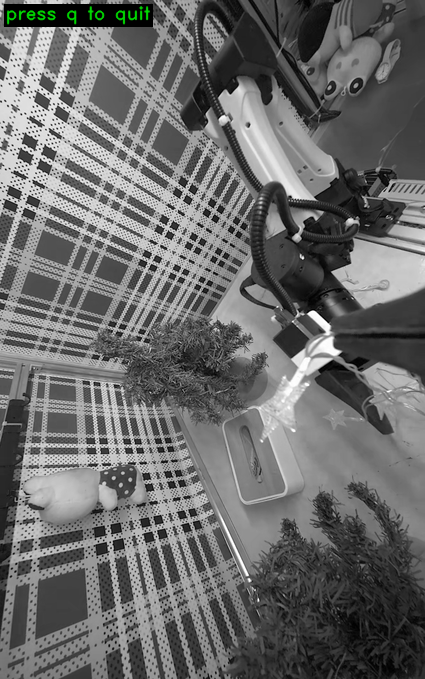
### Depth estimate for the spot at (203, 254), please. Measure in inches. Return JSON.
{"value_in": 31.7}

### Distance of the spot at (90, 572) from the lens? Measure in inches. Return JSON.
{"value_in": 17.2}

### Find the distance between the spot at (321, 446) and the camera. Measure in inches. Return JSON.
{"value_in": 19.2}

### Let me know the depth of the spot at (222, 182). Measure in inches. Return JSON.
{"value_in": 28.0}

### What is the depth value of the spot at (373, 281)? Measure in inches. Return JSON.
{"value_in": 19.4}

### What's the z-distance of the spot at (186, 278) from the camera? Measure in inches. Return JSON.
{"value_in": 32.6}

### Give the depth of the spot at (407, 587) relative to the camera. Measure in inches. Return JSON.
{"value_in": 9.3}

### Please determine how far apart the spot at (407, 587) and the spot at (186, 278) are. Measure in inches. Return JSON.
{"value_in": 30.9}

